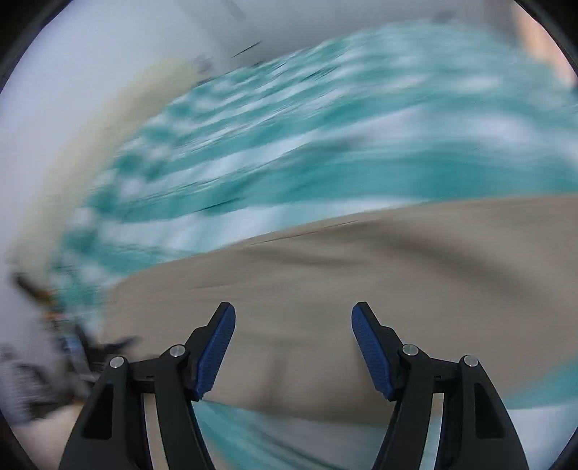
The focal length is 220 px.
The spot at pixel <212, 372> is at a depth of 7.5 centimetres.
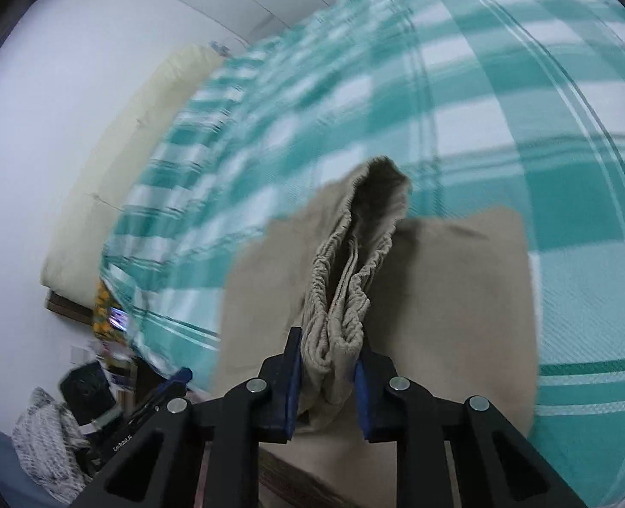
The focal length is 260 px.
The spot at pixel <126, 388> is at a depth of 87.3 centimetres.
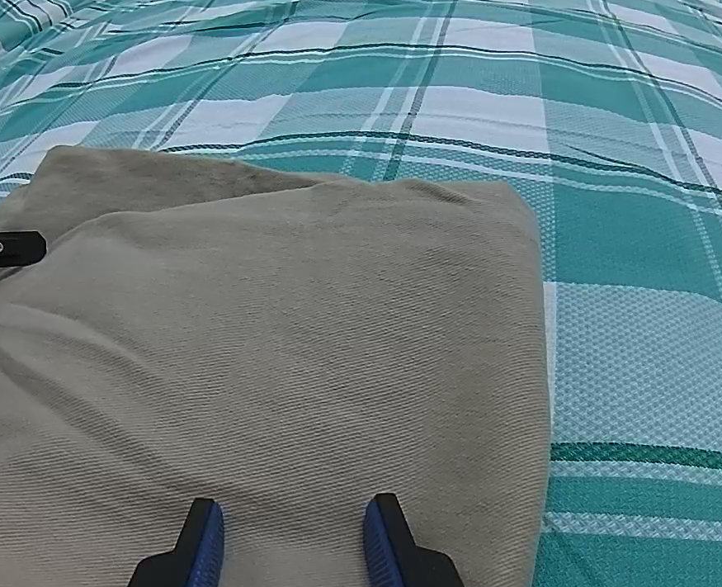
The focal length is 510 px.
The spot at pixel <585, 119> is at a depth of 28.4 centimetres.
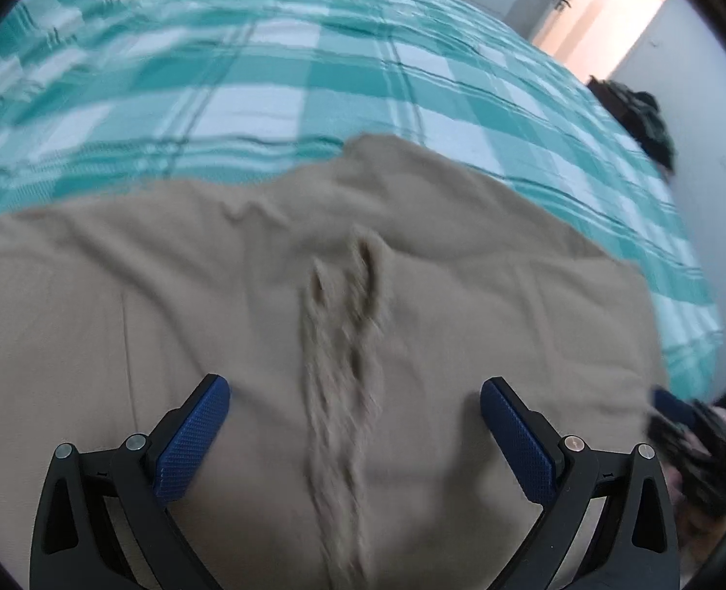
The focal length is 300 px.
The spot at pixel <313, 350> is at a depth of 11.8 centimetres.
